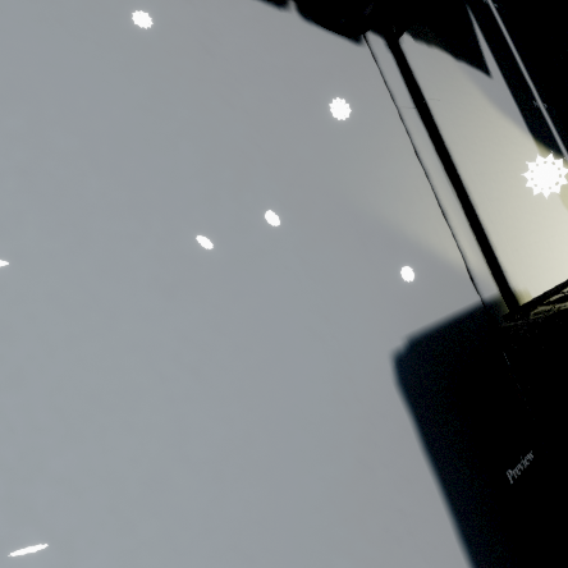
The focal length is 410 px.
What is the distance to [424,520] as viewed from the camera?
3.84 metres

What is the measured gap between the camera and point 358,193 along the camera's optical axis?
4.82 metres

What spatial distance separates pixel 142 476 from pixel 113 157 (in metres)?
2.47

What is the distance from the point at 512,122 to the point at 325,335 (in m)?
5.93

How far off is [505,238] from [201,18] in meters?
4.82

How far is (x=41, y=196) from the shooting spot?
3221 mm

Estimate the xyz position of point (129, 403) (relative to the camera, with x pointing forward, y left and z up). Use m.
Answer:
(3.05, 1.06, -0.84)

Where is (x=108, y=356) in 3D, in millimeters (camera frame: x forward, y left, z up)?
(3078, 1218, -504)

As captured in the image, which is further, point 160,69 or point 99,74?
point 160,69

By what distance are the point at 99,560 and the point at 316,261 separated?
2.85 metres

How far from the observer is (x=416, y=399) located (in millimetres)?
4255

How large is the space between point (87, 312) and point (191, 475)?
1.38 meters

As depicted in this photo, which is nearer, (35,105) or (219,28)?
(35,105)

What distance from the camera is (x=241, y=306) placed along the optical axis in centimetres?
367

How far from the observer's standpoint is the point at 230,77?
14.6ft

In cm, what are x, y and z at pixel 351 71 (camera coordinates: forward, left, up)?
(552, -96, 296)

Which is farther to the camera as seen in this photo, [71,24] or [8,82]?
[71,24]

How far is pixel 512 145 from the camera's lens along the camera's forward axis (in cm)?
670

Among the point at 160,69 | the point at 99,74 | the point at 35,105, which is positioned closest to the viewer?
the point at 35,105

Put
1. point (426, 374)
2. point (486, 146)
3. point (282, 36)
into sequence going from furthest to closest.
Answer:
point (486, 146) → point (282, 36) → point (426, 374)

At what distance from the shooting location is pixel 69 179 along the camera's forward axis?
11.0ft

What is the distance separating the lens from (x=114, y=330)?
10.3 ft

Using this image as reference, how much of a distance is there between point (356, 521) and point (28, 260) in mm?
3283
